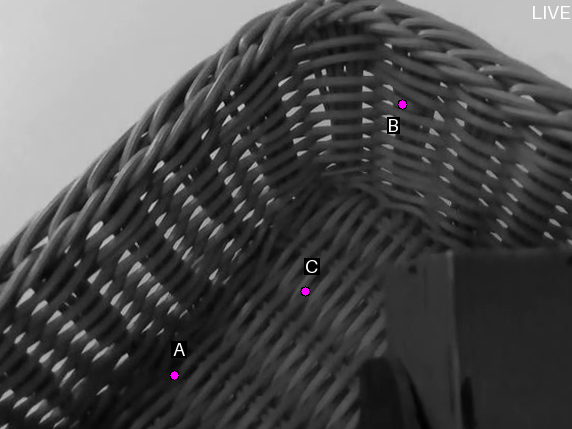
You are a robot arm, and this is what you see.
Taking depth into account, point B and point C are 0.068 m apart.
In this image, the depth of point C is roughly 0.206 m.
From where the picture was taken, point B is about 0.196 m away.
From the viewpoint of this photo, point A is 0.200 m away.
